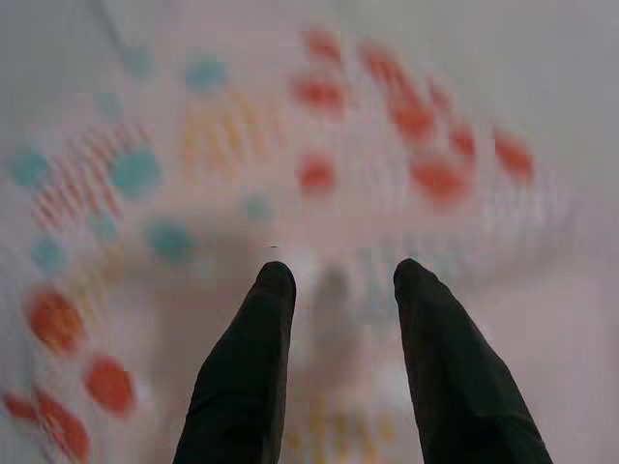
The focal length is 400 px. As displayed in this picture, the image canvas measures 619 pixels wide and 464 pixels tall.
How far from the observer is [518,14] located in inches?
12.84

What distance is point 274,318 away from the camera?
7.7cm

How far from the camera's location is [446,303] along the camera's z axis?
0.268 feet

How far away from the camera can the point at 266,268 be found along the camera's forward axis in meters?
0.10

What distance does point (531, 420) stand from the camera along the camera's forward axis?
0.06 meters

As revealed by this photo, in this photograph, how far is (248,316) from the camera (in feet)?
0.25

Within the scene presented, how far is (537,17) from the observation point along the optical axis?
1.060ft
